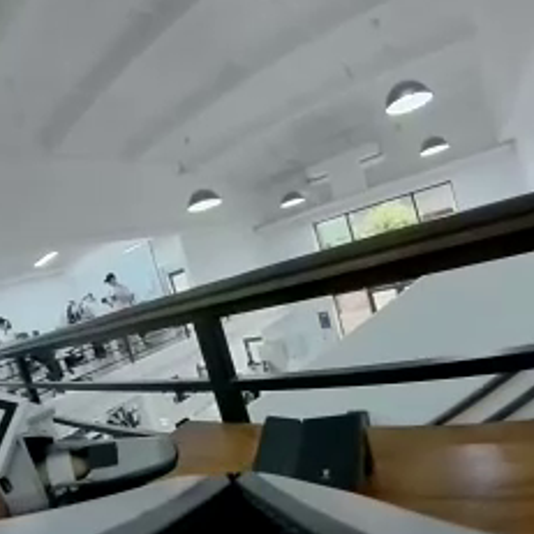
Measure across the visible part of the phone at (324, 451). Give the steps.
Real size: about 13.1 cm
Edge pixels: (257, 451), (371, 451)
Size in the image = 371 - 257 = 114 px
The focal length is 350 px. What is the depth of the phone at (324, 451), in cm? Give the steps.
Distance = focal length * real size / size in the image = 350 * 13.1 / 114 = 40.2 cm
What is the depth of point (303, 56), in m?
3.956
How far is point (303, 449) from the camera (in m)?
0.380
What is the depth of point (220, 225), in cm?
645.4
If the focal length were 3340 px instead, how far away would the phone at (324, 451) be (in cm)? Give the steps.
Distance = focal length * real size / size in the image = 3340 * 13.1 / 114 = 383.8 cm
